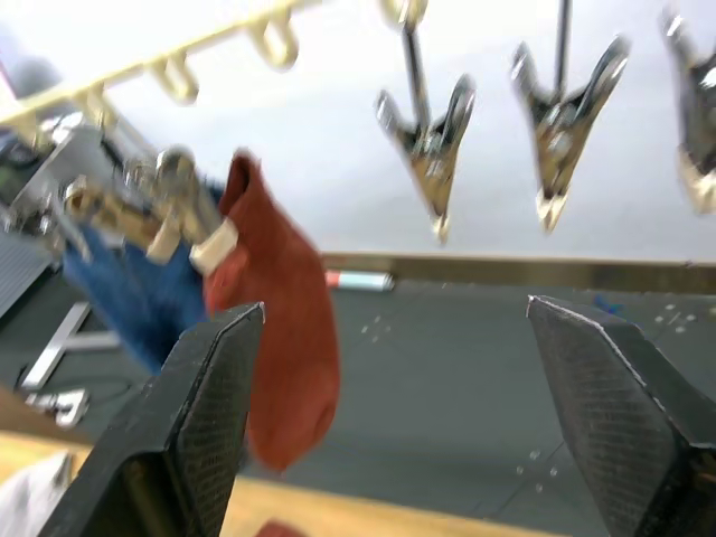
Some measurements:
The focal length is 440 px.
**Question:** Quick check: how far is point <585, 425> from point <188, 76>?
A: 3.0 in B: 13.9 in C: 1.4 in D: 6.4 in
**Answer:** D

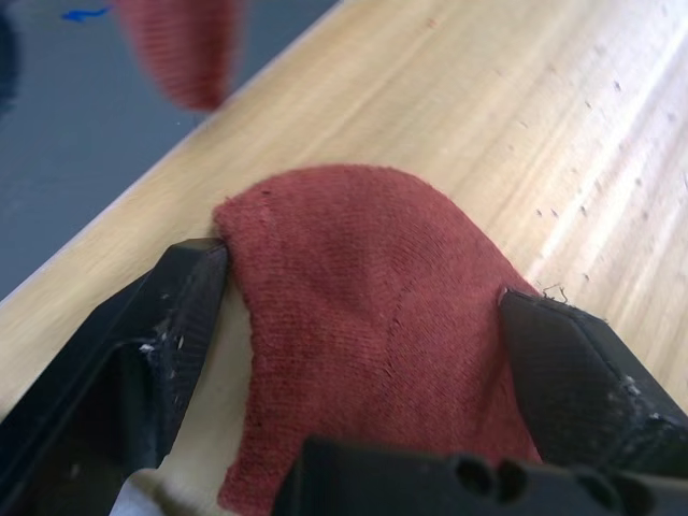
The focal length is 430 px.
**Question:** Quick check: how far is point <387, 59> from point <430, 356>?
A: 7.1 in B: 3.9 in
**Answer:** B

